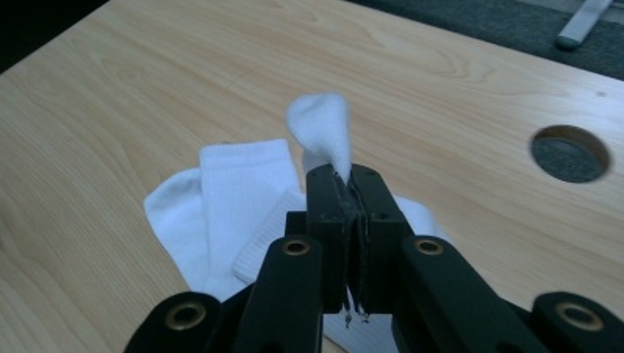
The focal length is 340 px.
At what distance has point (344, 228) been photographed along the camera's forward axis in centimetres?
8.2

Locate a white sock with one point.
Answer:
(321,127)

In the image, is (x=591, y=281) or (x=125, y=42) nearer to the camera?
(x=591, y=281)

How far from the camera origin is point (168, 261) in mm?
243

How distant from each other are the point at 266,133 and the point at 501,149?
183 millimetres

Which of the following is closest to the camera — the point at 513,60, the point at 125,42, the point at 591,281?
the point at 591,281

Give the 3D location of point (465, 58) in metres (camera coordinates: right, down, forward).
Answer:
(0.136, -0.105, 0.299)

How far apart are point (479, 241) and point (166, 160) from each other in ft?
0.82

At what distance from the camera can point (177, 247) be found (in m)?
0.25

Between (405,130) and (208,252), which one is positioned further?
(405,130)

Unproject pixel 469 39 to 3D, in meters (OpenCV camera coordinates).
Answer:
(0.145, -0.126, 0.310)

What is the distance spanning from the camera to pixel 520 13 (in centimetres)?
121.4

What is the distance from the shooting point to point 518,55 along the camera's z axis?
0.957 feet

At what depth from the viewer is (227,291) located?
0.21 metres

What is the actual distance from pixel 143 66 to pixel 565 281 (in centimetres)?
41.4

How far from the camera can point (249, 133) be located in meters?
0.29

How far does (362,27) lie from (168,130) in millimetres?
215

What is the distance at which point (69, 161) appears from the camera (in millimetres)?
310
